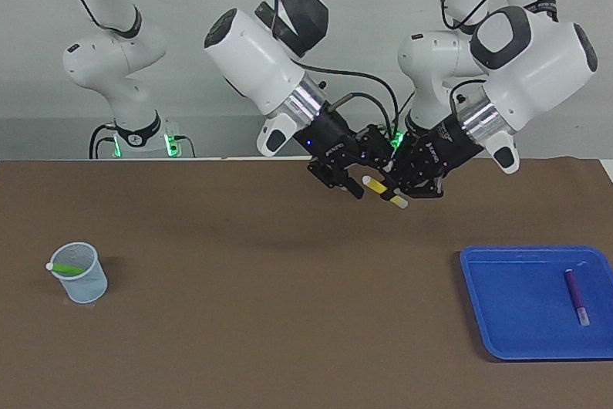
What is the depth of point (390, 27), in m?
1.63
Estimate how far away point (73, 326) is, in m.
0.96
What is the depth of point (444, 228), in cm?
111.4
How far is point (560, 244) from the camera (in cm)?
106.7
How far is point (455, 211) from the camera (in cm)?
114.2
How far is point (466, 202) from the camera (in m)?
1.16
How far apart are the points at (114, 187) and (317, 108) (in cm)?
68.4
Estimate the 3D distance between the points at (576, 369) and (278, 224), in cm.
68.0
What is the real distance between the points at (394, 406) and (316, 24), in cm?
66.5
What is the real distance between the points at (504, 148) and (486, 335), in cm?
40.9
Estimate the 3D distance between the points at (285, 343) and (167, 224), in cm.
40.8
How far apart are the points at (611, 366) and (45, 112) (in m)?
1.98
